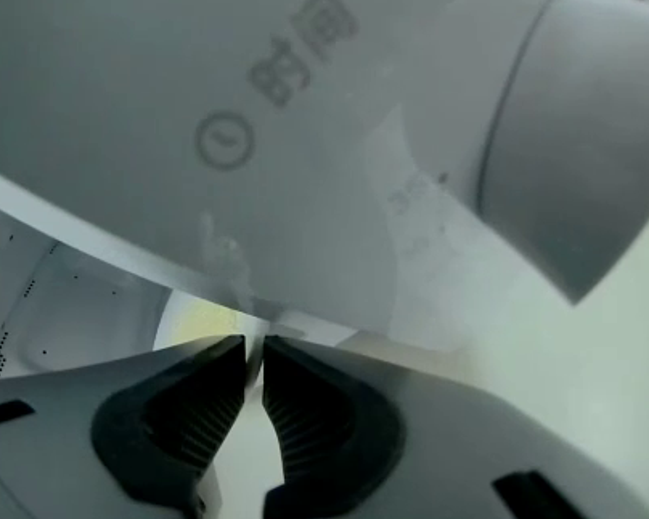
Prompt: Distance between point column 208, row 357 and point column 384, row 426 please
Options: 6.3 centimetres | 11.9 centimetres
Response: 6.3 centimetres

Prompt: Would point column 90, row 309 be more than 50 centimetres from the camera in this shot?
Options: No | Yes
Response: No

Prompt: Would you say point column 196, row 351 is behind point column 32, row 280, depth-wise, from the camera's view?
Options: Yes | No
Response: No

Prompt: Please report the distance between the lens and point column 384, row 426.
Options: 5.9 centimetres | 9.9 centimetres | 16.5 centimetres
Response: 5.9 centimetres

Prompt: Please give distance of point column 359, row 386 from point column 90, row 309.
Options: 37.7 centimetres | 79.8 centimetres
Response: 37.7 centimetres

